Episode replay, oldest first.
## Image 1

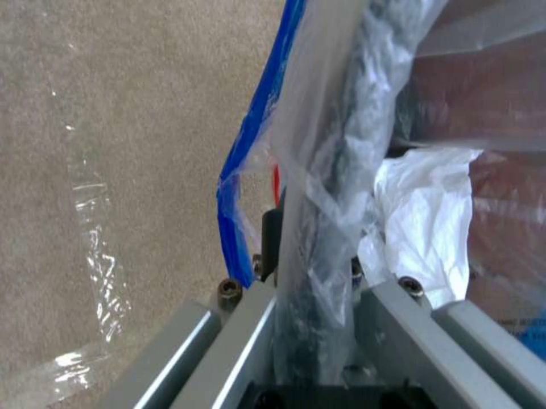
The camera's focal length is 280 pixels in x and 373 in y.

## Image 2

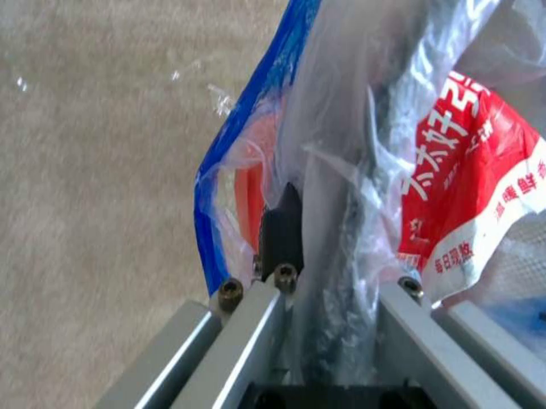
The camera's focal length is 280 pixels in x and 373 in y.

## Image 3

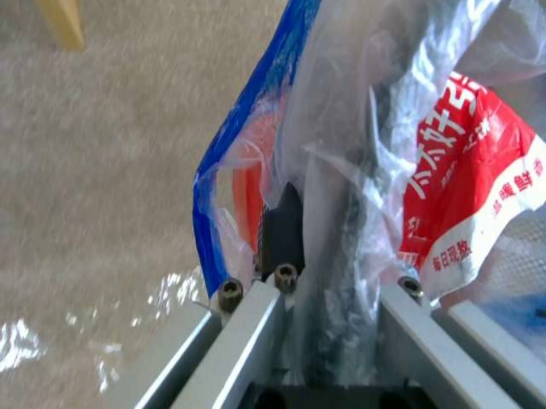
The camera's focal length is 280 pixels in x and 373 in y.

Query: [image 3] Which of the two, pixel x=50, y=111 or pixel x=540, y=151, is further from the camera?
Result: pixel x=50, y=111
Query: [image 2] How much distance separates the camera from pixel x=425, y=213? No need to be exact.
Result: approximately 15 centimeters
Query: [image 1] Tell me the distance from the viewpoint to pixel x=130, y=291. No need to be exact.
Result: approximately 41 centimeters
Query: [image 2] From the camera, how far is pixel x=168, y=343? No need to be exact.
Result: approximately 7 centimeters
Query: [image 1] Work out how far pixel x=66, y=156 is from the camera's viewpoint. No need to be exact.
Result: approximately 39 centimeters
